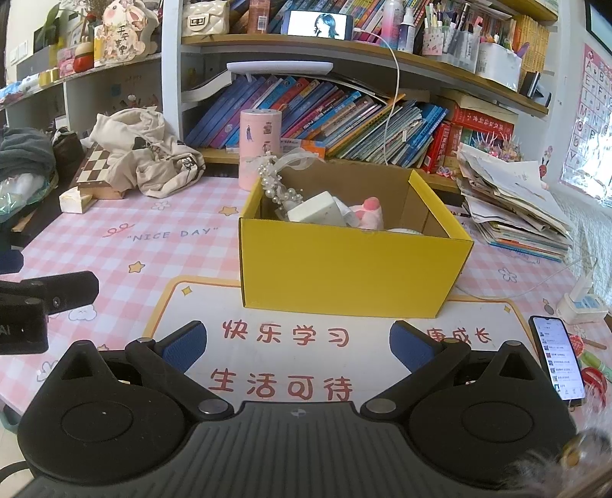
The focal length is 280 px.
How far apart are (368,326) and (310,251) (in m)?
0.119

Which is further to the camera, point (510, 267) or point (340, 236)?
point (510, 267)

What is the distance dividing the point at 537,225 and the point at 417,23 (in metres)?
0.524

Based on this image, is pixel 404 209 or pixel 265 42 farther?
pixel 265 42

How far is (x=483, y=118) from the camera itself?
57.1 cm

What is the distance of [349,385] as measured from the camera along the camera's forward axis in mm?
255

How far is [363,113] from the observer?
0.610 meters

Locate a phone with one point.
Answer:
(556, 356)

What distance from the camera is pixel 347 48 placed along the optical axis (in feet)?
1.553

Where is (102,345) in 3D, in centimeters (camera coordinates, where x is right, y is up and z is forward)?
(-21.6, -10.0, 25.4)

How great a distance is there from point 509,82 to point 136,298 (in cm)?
84.8

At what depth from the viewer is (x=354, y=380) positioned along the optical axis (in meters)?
0.259

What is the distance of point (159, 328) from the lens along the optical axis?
0.287 meters

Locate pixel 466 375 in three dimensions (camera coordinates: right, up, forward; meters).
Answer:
(0.055, -0.038, 0.074)

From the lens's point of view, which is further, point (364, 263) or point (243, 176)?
point (243, 176)

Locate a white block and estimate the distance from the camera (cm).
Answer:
(315, 209), 30.4 cm

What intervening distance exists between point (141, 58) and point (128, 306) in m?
0.593

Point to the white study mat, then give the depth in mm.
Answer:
(282, 360), 274 mm

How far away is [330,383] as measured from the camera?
0.256 meters

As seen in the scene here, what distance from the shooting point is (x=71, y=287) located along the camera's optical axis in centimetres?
11.3
